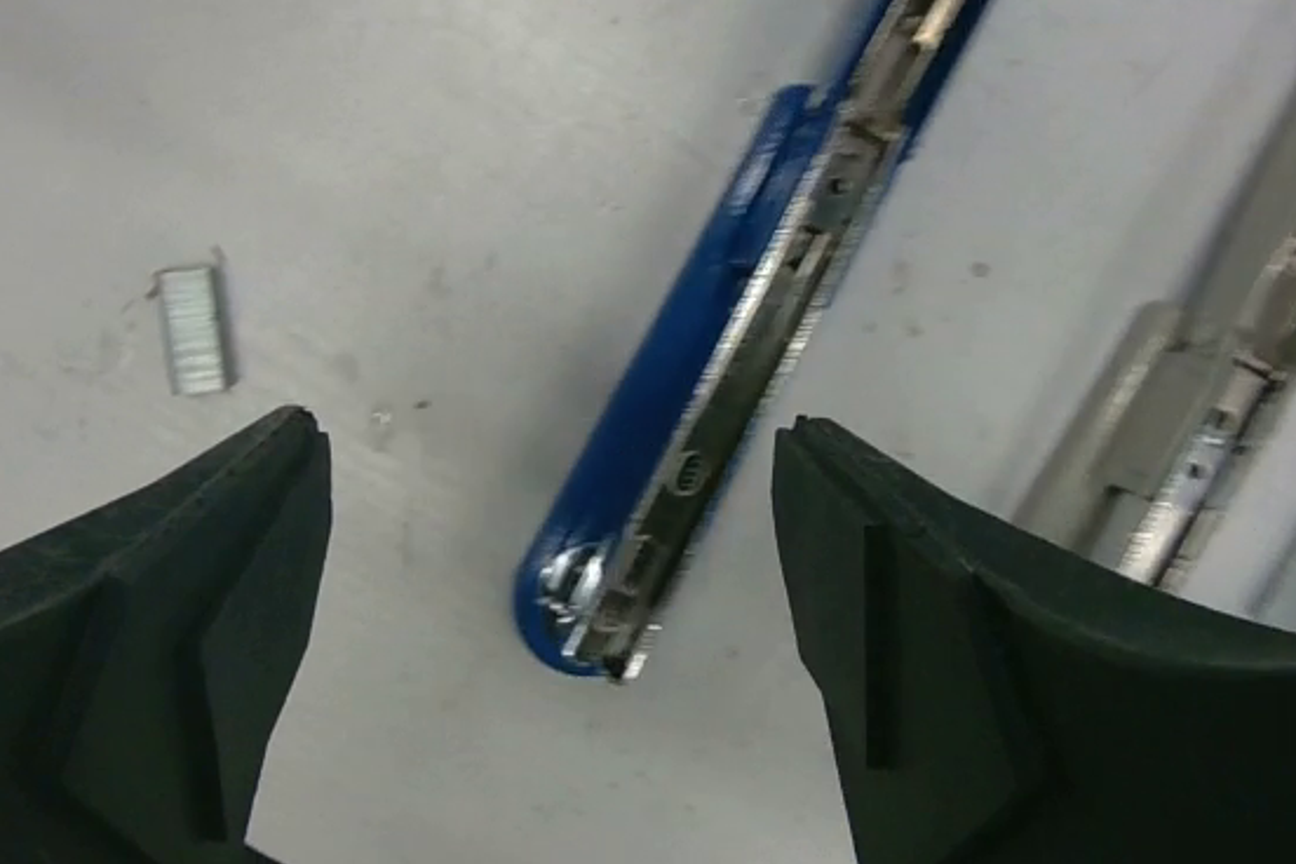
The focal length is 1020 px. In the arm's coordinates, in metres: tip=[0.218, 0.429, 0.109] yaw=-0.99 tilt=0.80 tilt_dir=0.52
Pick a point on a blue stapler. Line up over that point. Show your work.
Blue stapler: at (780, 235)
Where the gripper would land: (530, 346)
Gap right in the picture ≈ 0.054 m
Gap up in the picture ≈ 0.027 m
Picture right, in the arm's axes = (cos(yaw), sin(yaw)) = (cos(-0.99), sin(-0.99)) = (0.549, -0.836)
Picture up, in the arm's axes = (-sin(yaw), cos(yaw)) = (0.836, 0.549)
Move = gap right × picture right + gap up × picture up = 0.054 × (0.549, -0.836) + 0.027 × (0.836, 0.549) = (0.052, -0.030) m
Goal = tip + move = (0.218, 0.429) + (0.052, -0.030) = (0.270, 0.399) m
Length of the move = √(0.052² + (-0.030)²) = 0.060 m
Already lined up (within 0.02 m)? 0.060 ≥ 0.02, so no
